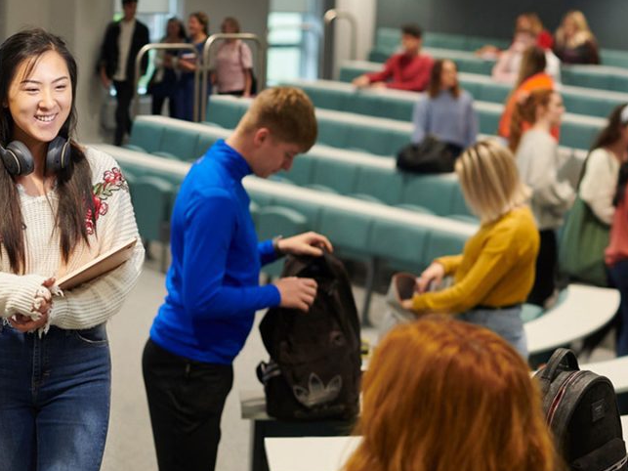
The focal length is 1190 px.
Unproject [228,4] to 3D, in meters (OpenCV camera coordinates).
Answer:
(-1.12, -3.01, 15.51)

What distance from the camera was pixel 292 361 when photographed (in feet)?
11.6

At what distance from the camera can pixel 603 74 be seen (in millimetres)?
14875

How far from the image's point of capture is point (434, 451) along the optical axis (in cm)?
169

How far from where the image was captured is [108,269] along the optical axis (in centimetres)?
254

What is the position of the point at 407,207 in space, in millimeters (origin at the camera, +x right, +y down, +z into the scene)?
(645, -191, 8189)

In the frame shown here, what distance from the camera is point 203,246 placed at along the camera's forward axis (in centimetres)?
317

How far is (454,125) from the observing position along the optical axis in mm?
8738

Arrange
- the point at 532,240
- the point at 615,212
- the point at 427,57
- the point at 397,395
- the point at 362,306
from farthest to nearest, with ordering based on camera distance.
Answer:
1. the point at 427,57
2. the point at 362,306
3. the point at 615,212
4. the point at 532,240
5. the point at 397,395

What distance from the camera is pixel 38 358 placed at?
248 centimetres

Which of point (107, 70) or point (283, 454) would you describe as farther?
point (107, 70)

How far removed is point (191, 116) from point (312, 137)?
8740 mm

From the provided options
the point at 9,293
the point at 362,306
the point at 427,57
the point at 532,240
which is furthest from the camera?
the point at 427,57

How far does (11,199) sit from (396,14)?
59.9 ft

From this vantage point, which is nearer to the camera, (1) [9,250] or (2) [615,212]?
(1) [9,250]

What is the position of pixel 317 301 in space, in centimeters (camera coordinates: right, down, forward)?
(1, 19, 353)

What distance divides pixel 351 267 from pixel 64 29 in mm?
5406

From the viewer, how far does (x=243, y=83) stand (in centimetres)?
1218

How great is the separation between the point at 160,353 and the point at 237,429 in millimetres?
2267

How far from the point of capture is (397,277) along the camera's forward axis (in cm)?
474

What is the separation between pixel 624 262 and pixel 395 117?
17.3 ft

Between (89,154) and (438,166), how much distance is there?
599 centimetres

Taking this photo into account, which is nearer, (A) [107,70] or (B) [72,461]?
(B) [72,461]
